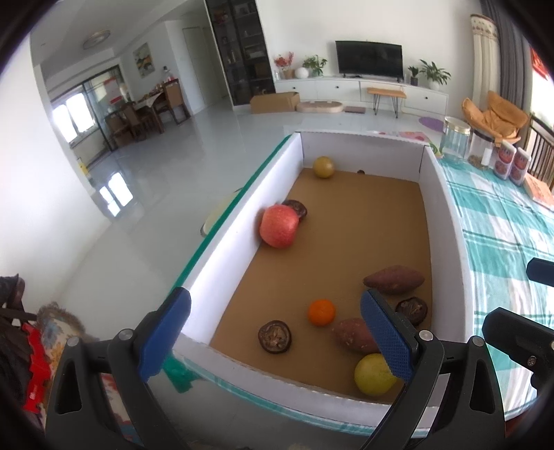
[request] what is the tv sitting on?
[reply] the tv is on a long white cabinet.
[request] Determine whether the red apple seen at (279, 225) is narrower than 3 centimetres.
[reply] no
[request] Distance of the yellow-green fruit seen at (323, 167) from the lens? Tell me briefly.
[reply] Approximately 44.1 centimetres.
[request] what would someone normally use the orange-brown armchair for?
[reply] sitting and relaxing
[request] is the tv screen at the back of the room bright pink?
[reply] no, it's black
